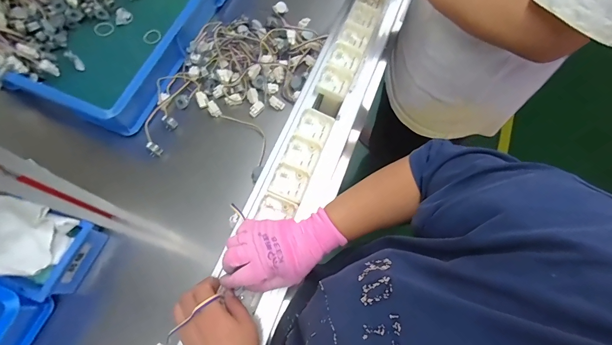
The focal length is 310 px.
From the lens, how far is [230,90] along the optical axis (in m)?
0.649

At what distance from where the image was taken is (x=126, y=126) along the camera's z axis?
60.0 centimetres

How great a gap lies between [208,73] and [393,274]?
0.570 m

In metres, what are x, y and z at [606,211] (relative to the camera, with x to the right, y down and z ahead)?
(0.184, 0.024, 0.190)

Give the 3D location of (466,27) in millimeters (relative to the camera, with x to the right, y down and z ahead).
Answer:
(244, -219, 471)

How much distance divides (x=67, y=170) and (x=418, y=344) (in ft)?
2.693

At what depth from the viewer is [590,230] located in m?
0.179

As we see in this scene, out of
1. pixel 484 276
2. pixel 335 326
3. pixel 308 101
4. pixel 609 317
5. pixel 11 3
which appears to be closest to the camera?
pixel 609 317

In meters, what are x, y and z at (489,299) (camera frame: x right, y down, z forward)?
(0.114, 0.079, 0.193)

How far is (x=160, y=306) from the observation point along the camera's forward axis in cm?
69.7

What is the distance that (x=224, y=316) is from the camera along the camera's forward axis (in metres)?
0.344

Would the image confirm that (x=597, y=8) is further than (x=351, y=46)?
No

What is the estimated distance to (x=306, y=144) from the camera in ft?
1.575

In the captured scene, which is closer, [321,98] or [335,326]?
[335,326]

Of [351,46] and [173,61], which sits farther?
[173,61]

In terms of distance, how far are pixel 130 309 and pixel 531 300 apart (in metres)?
0.695

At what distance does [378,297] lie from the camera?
0.830 ft

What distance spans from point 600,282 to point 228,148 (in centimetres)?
76.8

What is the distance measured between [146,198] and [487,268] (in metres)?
0.829

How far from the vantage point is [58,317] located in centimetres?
51.6

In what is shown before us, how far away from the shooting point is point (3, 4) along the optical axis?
589 millimetres

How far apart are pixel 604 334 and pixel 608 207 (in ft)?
0.275

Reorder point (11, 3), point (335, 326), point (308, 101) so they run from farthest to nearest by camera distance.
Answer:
point (11, 3) > point (308, 101) > point (335, 326)
